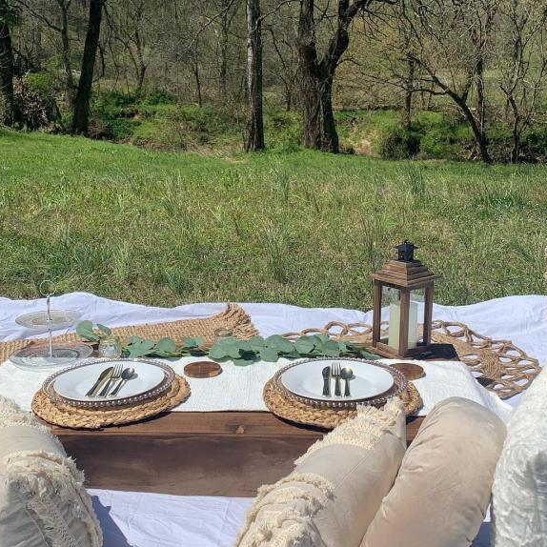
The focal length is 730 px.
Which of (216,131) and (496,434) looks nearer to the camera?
(496,434)

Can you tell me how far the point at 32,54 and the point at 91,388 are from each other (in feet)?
77.4

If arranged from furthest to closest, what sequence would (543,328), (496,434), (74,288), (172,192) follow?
(172,192) > (74,288) > (543,328) > (496,434)

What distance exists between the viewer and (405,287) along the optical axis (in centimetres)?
241

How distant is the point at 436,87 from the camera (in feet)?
57.2

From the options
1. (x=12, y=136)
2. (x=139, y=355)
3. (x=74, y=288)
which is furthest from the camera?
(x=12, y=136)

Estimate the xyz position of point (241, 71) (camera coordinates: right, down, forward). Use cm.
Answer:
(-92, -582, 2095)

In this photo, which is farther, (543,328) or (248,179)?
(248,179)

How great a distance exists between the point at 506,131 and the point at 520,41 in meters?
6.42

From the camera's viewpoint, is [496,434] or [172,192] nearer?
[496,434]

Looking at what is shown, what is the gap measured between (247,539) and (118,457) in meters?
0.70

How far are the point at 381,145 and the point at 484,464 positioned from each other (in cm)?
1635

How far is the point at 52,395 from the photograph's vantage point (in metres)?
2.07

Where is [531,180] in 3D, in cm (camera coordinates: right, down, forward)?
(299, -108, 856)

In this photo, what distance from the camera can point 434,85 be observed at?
1671 cm

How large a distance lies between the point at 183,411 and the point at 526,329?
7.21 ft

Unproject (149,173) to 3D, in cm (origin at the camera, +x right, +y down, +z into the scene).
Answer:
(-146, -117, 850)

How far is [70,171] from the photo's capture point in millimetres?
8785

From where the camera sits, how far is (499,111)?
1635 centimetres

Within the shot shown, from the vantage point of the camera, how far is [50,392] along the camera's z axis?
209 centimetres

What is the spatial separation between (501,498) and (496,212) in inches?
210

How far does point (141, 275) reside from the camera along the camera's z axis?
180 inches

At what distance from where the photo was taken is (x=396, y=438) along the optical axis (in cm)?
160
